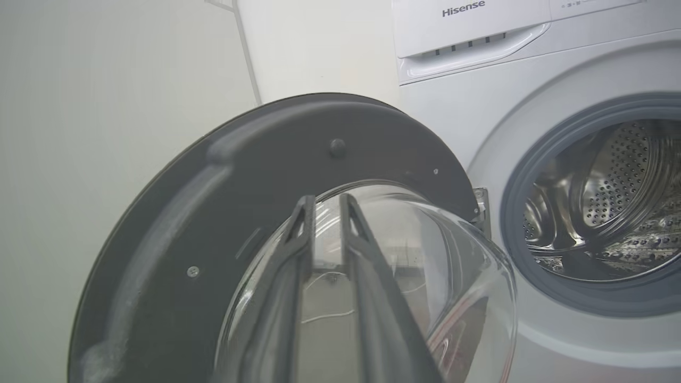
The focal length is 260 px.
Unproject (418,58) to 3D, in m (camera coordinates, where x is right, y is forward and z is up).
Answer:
(0.124, 0.400, 0.194)

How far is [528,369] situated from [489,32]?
0.570m

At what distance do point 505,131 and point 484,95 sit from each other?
6.7 centimetres

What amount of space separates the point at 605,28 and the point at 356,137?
367 millimetres

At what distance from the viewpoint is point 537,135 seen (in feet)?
1.242

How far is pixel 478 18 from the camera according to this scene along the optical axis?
14.26 inches

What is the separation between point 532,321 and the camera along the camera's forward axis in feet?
1.448

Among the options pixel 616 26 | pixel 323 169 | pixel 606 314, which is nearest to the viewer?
pixel 323 169

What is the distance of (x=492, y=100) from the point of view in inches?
14.66

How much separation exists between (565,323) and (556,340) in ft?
0.122

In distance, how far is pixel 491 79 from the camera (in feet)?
1.202

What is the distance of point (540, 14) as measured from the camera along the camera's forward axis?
0.333 metres

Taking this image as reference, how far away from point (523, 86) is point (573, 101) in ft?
0.241

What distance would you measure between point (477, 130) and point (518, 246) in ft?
0.678

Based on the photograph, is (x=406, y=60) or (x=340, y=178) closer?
(x=340, y=178)

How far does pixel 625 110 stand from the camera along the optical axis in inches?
12.98

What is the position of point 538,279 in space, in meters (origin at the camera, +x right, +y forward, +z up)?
(0.335, 0.424, -0.162)

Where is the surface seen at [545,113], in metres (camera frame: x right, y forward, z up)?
(0.300, 0.367, 0.102)

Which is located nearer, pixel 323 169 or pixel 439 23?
pixel 323 169

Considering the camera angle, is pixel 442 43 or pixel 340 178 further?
pixel 442 43

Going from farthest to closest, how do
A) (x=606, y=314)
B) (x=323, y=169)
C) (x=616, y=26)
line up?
(x=606, y=314)
(x=616, y=26)
(x=323, y=169)

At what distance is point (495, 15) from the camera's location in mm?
354

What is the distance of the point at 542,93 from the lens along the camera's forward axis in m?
0.358
